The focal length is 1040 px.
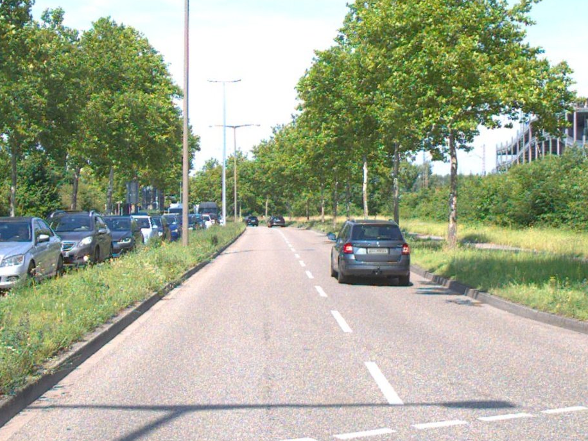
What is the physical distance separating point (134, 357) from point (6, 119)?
3782cm

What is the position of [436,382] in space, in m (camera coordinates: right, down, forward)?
(1.28, 1.39, 9.34)

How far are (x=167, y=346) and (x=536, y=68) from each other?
24416mm

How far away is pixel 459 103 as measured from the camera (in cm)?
3911

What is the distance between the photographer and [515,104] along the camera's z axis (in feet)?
114

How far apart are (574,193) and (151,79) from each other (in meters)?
34.2

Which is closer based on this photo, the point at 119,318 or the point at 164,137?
the point at 119,318

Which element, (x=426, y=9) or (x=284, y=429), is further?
(x=426, y=9)

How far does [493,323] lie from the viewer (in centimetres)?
1488

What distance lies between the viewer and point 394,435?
23.0 feet

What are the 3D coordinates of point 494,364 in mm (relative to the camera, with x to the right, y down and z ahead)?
(2019, 1388, 10498)

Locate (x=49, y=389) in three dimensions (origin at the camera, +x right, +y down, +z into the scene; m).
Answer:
(-2.04, 1.35, 8.65)

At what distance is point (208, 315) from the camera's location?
49.4 feet

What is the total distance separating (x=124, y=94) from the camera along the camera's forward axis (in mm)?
62208

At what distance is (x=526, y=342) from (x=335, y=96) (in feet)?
121

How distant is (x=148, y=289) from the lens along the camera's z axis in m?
16.2

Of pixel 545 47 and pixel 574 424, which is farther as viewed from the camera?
pixel 545 47

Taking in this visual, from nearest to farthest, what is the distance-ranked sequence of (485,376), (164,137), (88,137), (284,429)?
(284,429)
(485,376)
(88,137)
(164,137)

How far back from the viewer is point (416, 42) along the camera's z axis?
3325 centimetres

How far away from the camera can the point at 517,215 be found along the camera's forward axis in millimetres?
65194

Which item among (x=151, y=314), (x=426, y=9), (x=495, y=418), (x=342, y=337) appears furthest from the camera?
(x=426, y=9)

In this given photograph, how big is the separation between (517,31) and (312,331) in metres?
24.8

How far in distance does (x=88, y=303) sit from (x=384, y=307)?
19.1ft
